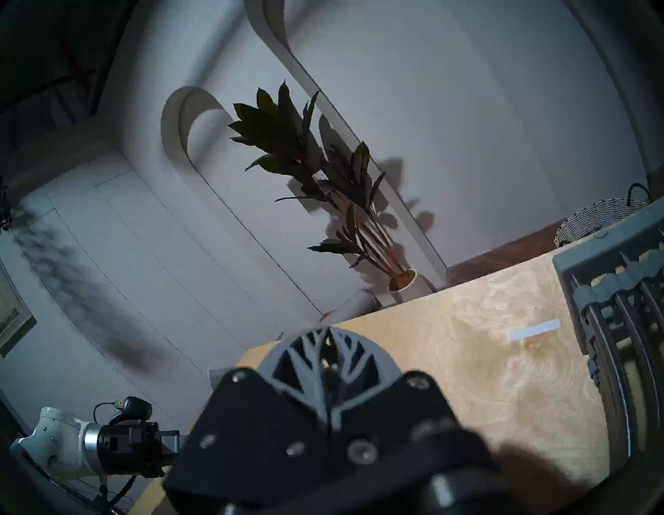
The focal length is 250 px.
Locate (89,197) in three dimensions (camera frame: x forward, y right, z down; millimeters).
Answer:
(1759, -1983, -496)

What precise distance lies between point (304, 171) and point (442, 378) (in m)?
1.208

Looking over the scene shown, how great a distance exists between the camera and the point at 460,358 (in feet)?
0.777

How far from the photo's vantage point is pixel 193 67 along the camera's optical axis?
1399 millimetres

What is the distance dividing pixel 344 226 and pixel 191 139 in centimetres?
150.3

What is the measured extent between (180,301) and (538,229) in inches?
104.17

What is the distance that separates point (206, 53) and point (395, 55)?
1123 mm

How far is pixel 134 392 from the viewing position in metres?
1.585

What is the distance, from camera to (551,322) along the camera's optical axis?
0.633 ft

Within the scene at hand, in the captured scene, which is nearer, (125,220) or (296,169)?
(296,169)

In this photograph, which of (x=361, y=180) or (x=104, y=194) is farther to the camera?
(x=104, y=194)

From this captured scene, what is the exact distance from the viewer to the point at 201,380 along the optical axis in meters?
1.947

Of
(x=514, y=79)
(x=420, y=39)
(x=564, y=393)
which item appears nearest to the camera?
(x=564, y=393)

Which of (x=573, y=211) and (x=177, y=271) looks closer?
(x=573, y=211)

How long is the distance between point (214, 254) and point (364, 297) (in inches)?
57.57

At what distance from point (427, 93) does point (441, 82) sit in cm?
8.9

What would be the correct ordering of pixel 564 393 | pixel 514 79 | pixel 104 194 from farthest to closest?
pixel 104 194
pixel 514 79
pixel 564 393

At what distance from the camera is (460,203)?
145.3 centimetres

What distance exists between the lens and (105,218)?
1814 mm

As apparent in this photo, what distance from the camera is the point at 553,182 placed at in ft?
3.816

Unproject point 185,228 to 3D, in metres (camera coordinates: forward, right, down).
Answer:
(2.288, -1.355, -0.275)

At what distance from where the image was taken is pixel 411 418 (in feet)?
0.200

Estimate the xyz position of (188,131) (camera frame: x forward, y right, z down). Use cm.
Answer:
(192.8, -115.9, -103.4)
